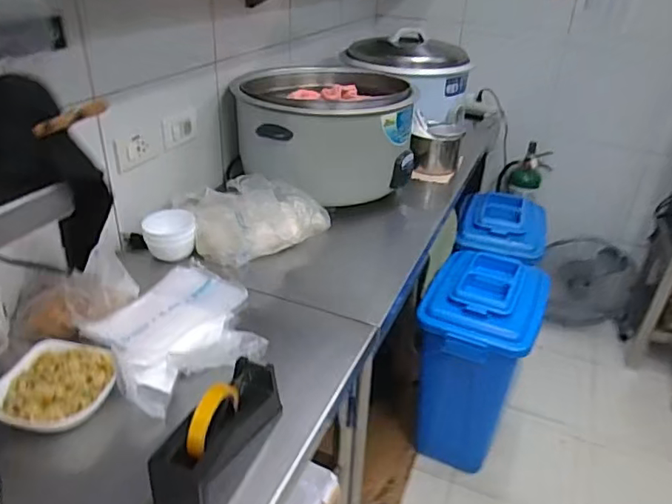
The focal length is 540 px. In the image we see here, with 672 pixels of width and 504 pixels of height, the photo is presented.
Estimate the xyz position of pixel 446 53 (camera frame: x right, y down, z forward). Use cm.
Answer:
(34.5, -61.7, 167.4)

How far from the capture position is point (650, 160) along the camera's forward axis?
80.69 inches

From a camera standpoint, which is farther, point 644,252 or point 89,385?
point 644,252

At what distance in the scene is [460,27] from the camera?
6.683ft

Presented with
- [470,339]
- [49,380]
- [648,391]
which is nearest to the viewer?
[49,380]

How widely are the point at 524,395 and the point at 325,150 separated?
5.179 ft

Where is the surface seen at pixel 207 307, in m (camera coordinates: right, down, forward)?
(-0.232, 0.100, 0.971)

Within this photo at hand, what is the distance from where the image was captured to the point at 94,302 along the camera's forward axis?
2.943ft

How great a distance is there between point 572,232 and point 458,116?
91.6 cm

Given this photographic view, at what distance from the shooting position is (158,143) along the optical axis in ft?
3.887

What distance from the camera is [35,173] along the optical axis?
19.88 inches

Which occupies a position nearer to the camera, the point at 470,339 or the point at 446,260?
the point at 470,339

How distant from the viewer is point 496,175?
226.8 cm

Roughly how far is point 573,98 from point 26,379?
2.025 metres

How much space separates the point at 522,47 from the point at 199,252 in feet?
5.060

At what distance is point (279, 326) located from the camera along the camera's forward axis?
1.104 m

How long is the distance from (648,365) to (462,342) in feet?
3.818

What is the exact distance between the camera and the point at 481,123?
7.065 feet

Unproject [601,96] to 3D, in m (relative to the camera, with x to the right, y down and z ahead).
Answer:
(0.998, -0.583, 2.021)

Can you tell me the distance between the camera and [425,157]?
5.189ft

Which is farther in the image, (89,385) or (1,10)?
(89,385)

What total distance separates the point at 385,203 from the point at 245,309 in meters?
0.546

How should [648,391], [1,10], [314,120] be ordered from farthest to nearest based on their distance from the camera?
1. [648,391]
2. [314,120]
3. [1,10]
